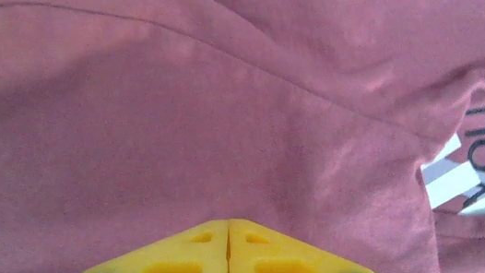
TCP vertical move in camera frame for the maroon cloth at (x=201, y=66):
up
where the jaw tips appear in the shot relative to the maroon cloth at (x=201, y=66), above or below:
below
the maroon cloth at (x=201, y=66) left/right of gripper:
left
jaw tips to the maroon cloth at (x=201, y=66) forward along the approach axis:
66 mm
